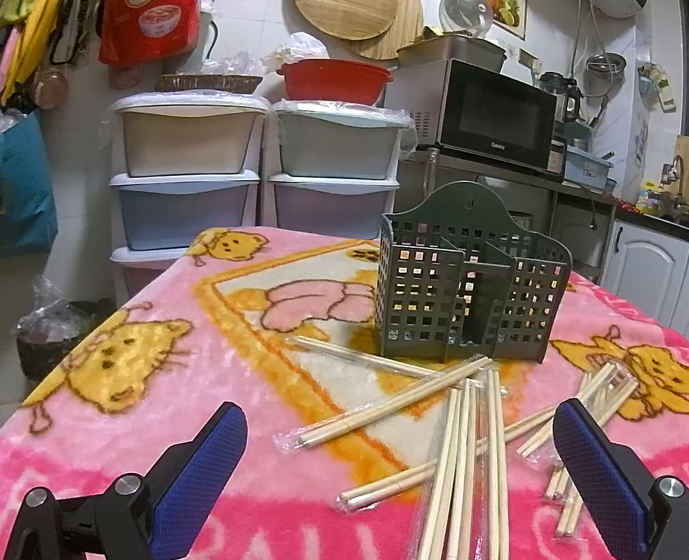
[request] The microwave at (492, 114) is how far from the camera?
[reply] 934 millimeters from the camera.
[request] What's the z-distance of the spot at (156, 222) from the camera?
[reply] Maybe 748 millimeters.
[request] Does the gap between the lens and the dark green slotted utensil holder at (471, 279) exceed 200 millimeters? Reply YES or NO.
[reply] YES
